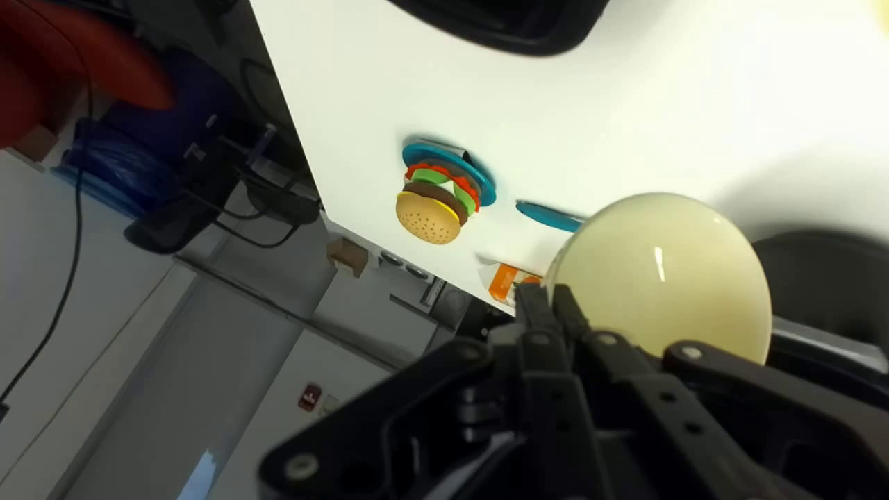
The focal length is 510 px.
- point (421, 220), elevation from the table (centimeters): 6.1
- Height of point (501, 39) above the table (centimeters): 2.9
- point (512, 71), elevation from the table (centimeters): 0.0
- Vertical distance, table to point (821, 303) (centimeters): 6.1
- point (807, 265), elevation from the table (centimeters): 3.5
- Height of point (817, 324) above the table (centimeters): 7.5
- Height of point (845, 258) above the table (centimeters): 2.5
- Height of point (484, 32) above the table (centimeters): 2.8
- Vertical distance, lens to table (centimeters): 20.1
